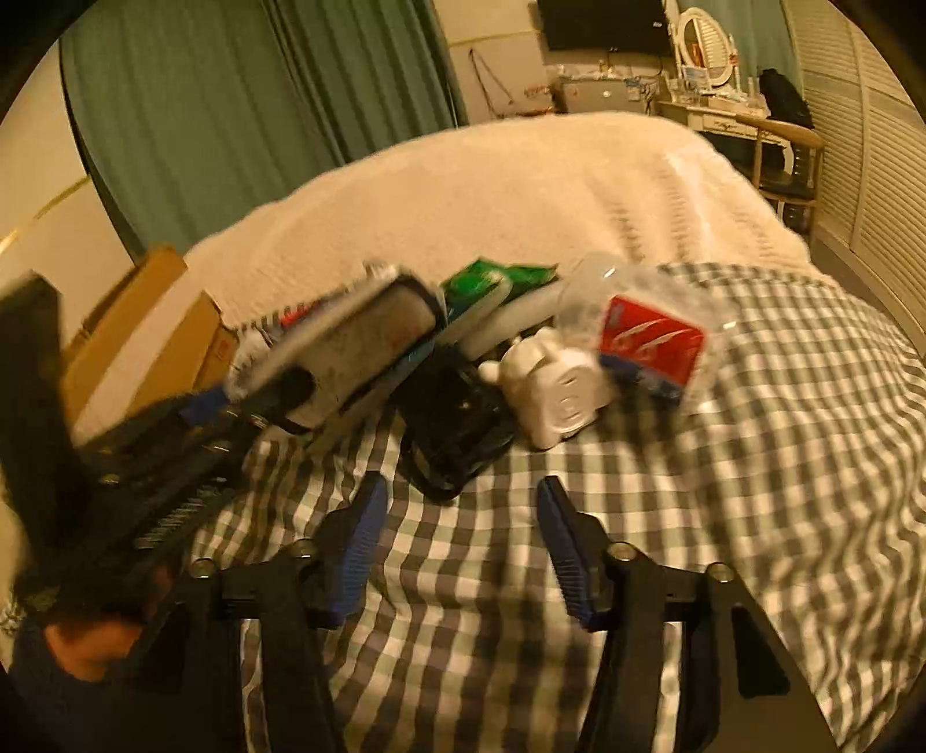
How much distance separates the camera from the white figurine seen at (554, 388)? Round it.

0.16 m

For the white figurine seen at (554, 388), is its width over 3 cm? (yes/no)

Yes

